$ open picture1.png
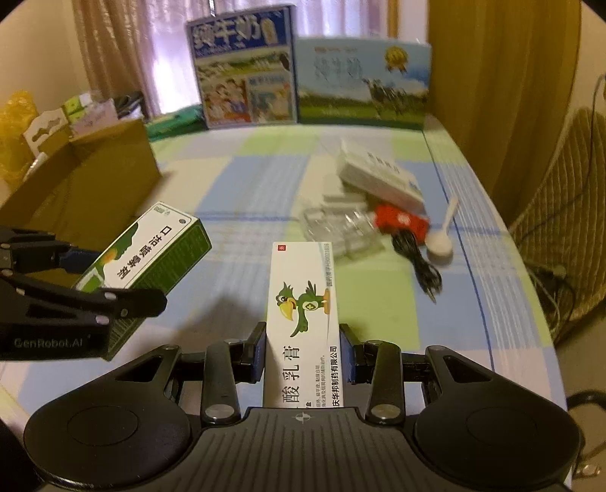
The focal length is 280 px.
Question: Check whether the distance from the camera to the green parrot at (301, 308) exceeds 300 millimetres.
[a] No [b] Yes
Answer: [a]

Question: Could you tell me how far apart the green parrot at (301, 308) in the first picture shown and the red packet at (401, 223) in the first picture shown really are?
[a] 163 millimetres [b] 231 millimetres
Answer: [b]

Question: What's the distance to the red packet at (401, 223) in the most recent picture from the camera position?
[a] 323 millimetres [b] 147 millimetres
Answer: [a]

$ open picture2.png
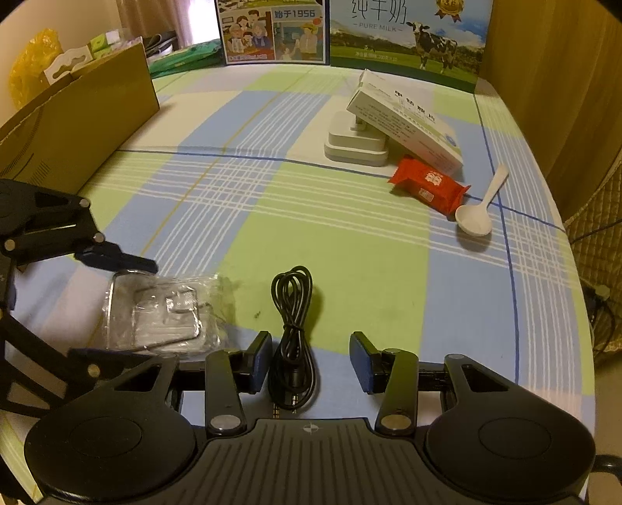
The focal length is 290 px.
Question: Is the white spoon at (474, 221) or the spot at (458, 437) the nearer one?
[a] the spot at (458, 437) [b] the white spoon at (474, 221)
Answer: [a]

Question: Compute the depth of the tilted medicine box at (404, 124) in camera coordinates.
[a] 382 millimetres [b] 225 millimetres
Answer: [b]

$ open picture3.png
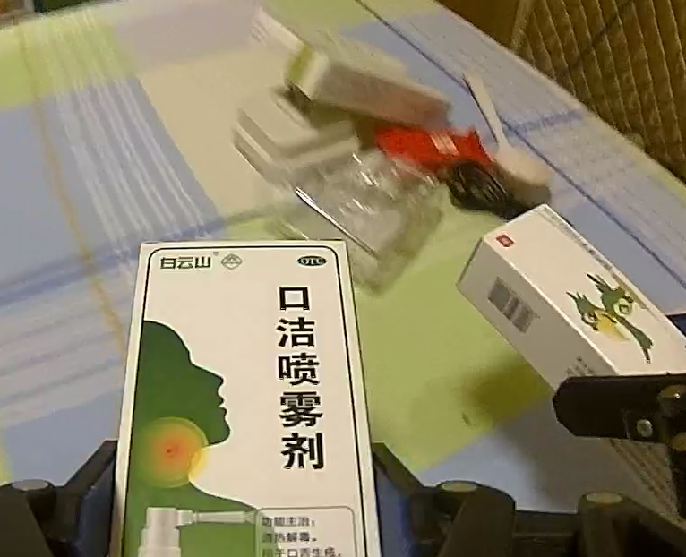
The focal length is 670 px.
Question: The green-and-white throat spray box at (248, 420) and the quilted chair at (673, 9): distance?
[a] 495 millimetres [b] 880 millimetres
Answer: [b]

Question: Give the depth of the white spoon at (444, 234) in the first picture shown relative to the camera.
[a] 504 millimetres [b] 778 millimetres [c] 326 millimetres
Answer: [c]

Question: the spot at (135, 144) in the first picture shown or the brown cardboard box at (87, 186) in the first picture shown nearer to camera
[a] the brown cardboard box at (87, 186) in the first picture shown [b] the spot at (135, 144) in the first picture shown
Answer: [a]

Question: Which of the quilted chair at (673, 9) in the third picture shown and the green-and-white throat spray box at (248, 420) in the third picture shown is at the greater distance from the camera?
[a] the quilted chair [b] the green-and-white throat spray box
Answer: [a]

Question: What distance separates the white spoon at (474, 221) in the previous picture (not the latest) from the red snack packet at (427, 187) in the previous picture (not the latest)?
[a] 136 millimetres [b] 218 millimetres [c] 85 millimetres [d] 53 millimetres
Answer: [d]

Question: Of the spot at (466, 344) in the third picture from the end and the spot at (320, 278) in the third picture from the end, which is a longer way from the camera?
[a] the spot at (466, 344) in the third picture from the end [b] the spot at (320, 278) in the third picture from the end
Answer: [a]

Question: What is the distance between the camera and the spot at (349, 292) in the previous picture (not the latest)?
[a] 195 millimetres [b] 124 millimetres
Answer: [a]

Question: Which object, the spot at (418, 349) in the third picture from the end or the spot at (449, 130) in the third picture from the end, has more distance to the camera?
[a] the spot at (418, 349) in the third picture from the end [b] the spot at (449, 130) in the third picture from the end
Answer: [b]

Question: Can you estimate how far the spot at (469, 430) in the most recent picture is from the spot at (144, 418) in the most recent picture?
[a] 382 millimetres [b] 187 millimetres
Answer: [b]

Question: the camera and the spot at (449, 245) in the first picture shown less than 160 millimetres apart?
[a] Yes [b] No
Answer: [b]

